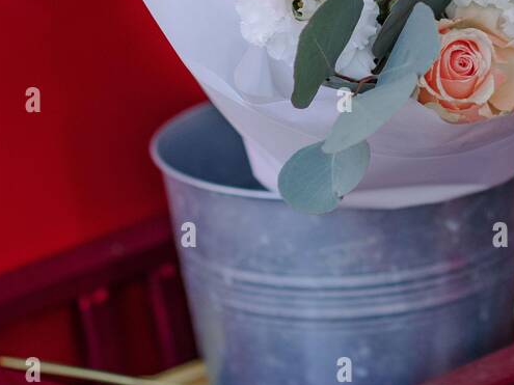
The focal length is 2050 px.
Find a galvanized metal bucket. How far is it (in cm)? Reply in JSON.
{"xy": [329, 282], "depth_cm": 89.1}
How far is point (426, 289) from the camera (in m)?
0.908
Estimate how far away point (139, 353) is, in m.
1.040
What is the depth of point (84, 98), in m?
1.001
